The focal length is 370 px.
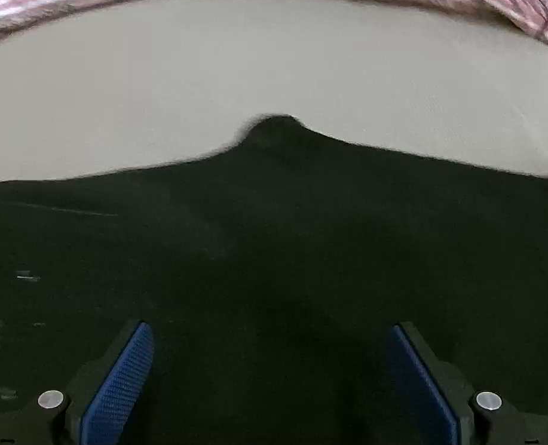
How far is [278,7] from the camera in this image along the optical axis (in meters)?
0.366

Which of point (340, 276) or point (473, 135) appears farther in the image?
point (473, 135)

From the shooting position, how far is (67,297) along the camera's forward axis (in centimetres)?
14.5

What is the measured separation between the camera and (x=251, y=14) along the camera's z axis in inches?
13.88

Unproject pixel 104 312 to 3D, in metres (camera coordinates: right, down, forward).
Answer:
(-0.075, 0.040, 0.146)

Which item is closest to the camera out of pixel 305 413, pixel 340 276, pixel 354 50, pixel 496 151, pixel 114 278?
pixel 305 413

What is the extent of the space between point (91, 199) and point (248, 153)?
0.088 m

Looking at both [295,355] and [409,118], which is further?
[409,118]

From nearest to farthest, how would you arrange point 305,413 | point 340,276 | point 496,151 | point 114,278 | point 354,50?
point 305,413 → point 114,278 → point 340,276 → point 496,151 → point 354,50

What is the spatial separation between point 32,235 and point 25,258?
0.041 feet

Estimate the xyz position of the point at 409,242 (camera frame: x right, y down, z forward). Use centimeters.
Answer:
(7.5, 1.1, 19.3)

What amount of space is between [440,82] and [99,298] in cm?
32.9

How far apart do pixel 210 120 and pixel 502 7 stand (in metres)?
0.480

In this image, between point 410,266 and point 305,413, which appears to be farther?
point 410,266

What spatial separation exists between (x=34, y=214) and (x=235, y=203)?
10.7cm

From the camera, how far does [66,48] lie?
314 mm

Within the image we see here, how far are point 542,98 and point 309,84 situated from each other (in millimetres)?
286

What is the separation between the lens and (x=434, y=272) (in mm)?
184

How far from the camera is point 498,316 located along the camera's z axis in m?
0.171

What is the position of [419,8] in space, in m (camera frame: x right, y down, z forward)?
(0.199, -0.291, 0.412)

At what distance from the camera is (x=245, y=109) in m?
0.259

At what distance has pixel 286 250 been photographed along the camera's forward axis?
18.2 cm

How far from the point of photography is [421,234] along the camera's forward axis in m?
0.197
